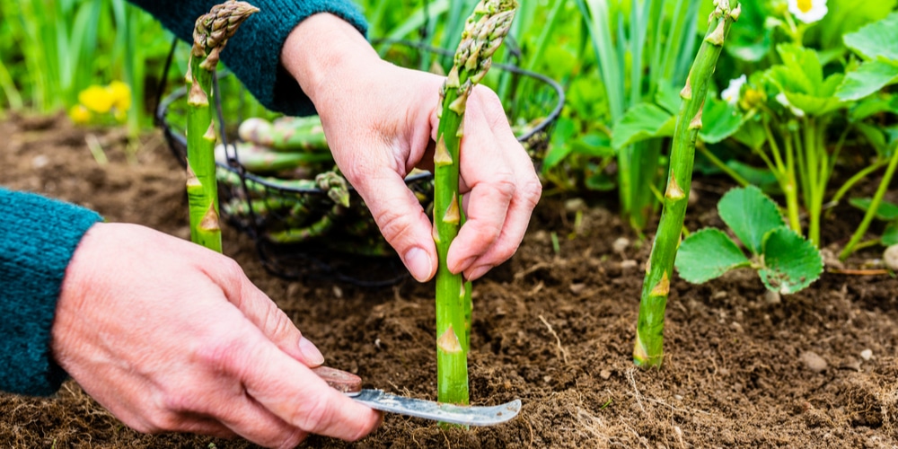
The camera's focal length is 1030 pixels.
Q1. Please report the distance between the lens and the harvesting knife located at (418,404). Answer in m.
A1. It's 0.552 metres away.

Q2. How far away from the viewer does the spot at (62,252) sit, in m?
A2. Roughly 0.510 metres from the viewpoint.

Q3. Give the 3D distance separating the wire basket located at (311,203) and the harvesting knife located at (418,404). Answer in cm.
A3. It's about 23.4 centimetres.

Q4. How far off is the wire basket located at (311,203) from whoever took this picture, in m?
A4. Close to 0.740 metres.

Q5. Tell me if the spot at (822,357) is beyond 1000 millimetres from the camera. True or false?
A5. false

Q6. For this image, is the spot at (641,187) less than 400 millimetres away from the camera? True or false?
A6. false

